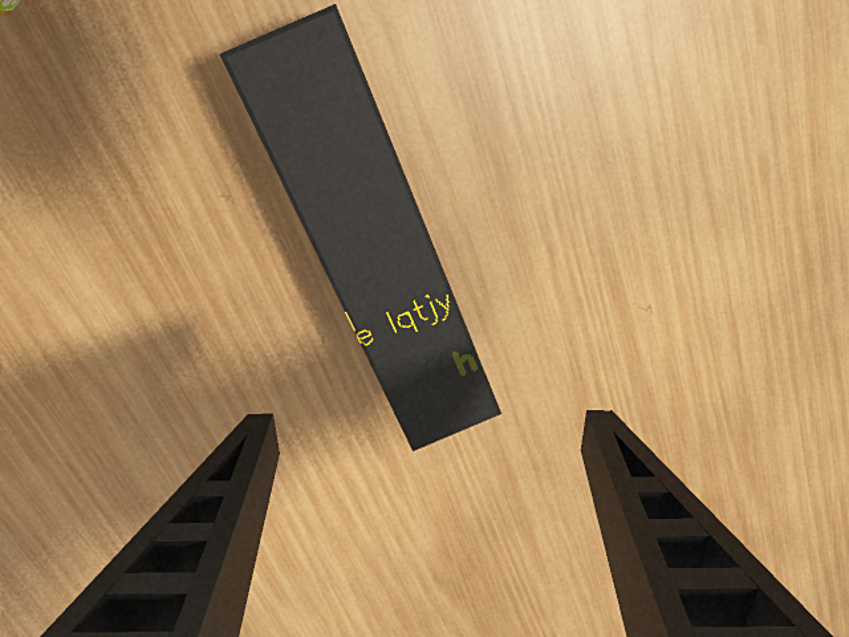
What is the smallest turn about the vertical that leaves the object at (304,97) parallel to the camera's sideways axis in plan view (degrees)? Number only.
68
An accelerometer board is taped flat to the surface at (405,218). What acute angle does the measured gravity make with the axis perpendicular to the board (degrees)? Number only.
0
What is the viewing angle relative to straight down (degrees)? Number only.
24
